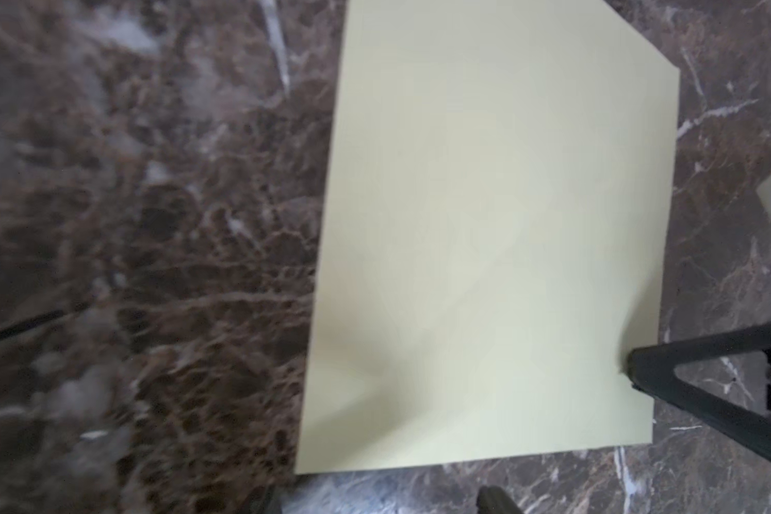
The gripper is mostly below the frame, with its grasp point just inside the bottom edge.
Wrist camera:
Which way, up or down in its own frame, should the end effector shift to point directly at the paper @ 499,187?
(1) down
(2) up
(2) up

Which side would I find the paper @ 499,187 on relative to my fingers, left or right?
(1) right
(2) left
(1) right

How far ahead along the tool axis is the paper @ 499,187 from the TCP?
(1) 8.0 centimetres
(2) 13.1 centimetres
(1) 8.0 centimetres

